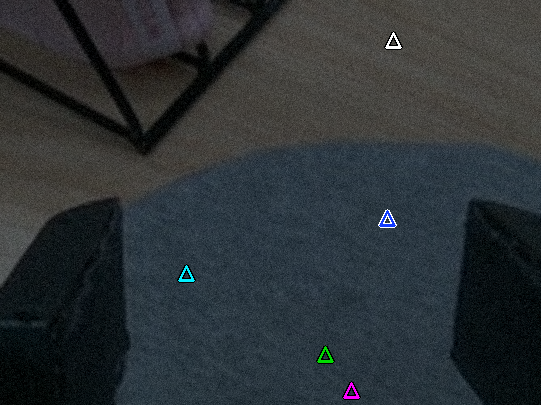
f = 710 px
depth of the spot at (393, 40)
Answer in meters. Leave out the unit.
0.224
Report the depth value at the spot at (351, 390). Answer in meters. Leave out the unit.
0.158
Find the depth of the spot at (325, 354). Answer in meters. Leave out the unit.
0.163
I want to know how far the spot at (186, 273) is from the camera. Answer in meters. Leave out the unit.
0.170
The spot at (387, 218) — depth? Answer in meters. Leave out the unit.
0.182
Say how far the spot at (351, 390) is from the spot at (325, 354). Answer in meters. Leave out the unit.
0.010
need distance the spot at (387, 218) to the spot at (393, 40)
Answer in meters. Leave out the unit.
0.070
